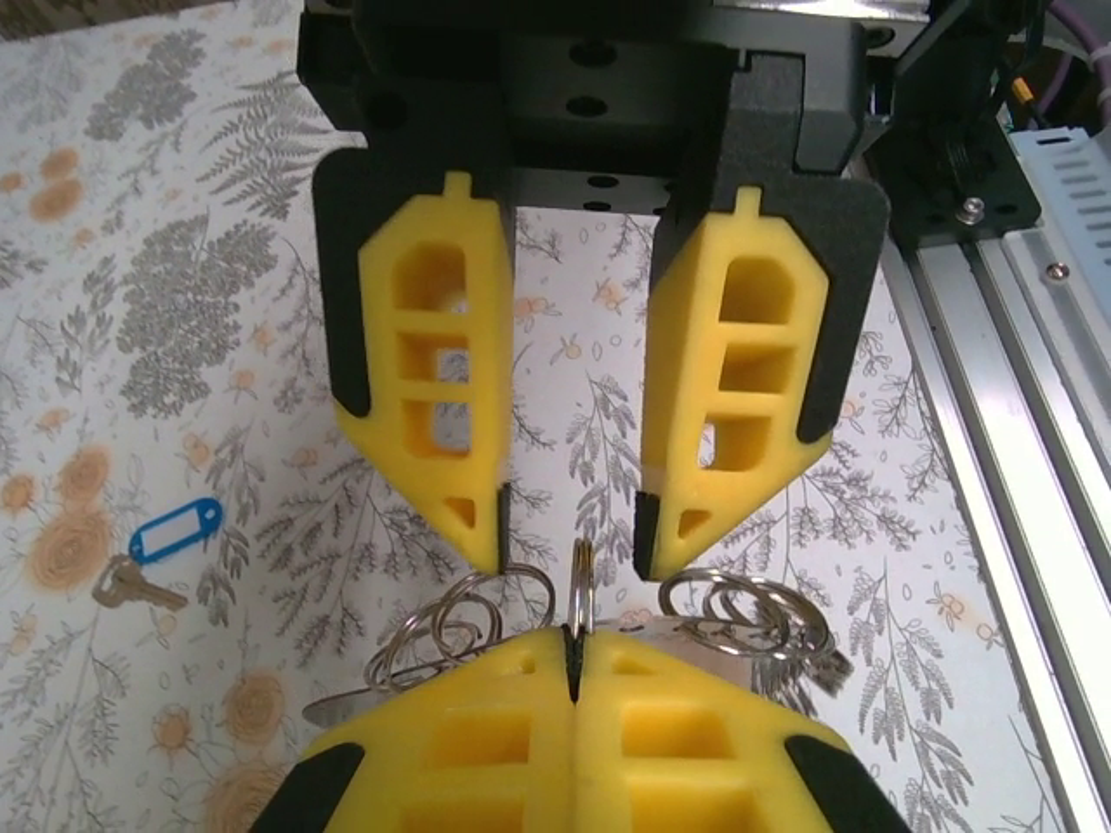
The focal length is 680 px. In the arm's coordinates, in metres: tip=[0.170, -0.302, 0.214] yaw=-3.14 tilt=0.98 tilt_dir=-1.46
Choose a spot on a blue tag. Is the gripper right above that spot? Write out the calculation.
Blue tag: pixel (174, 530)
Spot straight below the gripper: (659, 749)
Error right in the image ≈ -0.236 m
Error up in the image ≈ 0.104 m
Image right, in the arm's axes = (cos(yaw), sin(yaw)) = (cos(-3.14), sin(-3.14)) = (-1.000, -0.002)
Image up, in the arm's axes = (-sin(yaw), cos(yaw)) = (0.002, -1.000)
Move = error right × image right + error up × image up = -0.236 × (-1.000, -0.002) + 0.104 × (0.002, -1.000) = (0.236, -0.104) m
Goal = tip + move = (0.170, -0.302) + (0.236, -0.104) = (0.406, -0.406) m
Distance to move = √(0.236² + (-0.104)²) = 0.258 m
Lined up (within 0.02 m)? 0.258 ≥ 0.02, so no
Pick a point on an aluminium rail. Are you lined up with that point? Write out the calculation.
Aluminium rail: pixel (1025, 400)
Spot straight below the gripper: (659, 749)
Error right in the image ≈ 0.178 m
Error up in the image ≈ 0.141 m
Image right, in the arm's axes = (cos(yaw), sin(yaw)) = (cos(-3.14), sin(-3.14)) = (-1.000, -0.002)
Image up, in the arm's axes = (-sin(yaw), cos(yaw)) = (0.002, -1.000)
Move = error right × image right + error up × image up = 0.178 × (-1.000, -0.002) + 0.141 × (0.002, -1.000) = (-0.178, -0.141) m
Goal = tip + move = (0.170, -0.302) + (-0.178, -0.141) = (-0.008, -0.443) m
Distance to move = √((-0.178)² + (-0.141)²) = 0.227 m
Lined up (within 0.02 m)? 0.227 ≥ 0.02, so no
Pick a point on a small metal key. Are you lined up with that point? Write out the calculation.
Small metal key: pixel (129, 587)
Spot straight below the gripper: (659, 749)
Error right in the image ≈ -0.254 m
Error up in the image ≈ 0.076 m
Image right, in the arm's axes = (cos(yaw), sin(yaw)) = (cos(-3.14), sin(-3.14)) = (-1.000, -0.002)
Image up, in the arm's axes = (-sin(yaw), cos(yaw)) = (0.002, -1.000)
Move = error right × image right + error up × image up = -0.254 × (-1.000, -0.002) + 0.076 × (0.002, -1.000) = (0.254, -0.075) m
Goal = tip + move = (0.170, -0.302) + (0.254, -0.075) = (0.424, -0.377) m
Distance to move = √(0.254² + (-0.075)²) = 0.265 m
Lined up (within 0.02 m)? 0.265 ≥ 0.02, so no
